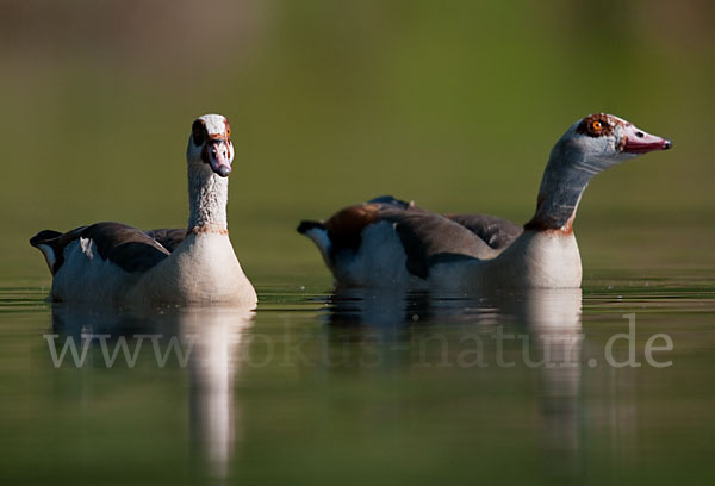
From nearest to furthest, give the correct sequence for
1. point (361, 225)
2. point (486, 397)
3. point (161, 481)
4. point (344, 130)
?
point (161, 481) → point (486, 397) → point (361, 225) → point (344, 130)

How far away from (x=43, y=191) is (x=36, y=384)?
20.9 m

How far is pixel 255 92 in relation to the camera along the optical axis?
7419 cm

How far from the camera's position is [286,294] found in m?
17.0

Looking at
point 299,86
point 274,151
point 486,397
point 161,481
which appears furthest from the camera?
point 299,86

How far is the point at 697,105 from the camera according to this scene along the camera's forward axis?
67.2m

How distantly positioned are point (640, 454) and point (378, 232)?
32.9 ft

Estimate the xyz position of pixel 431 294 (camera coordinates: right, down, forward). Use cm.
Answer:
(72, 50, 1719)

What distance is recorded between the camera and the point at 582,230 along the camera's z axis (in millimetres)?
24797

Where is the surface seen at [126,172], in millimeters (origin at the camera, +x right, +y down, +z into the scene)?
(-5019, -1543, 38500)

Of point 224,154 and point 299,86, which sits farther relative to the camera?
point 299,86

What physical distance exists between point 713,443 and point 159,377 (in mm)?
3772

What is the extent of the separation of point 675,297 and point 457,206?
1232cm

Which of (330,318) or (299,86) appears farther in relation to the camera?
(299,86)

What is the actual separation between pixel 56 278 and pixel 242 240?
6657 millimetres

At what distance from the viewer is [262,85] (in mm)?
77750

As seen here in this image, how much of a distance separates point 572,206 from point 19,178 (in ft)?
67.3

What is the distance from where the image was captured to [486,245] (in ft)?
60.5

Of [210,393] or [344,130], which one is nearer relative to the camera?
[210,393]

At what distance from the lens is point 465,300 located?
16469mm

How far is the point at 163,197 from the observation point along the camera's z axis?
31344mm

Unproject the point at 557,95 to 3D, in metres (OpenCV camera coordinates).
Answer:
(8.57, -6.32, 75.94)

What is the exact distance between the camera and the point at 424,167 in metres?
40.9
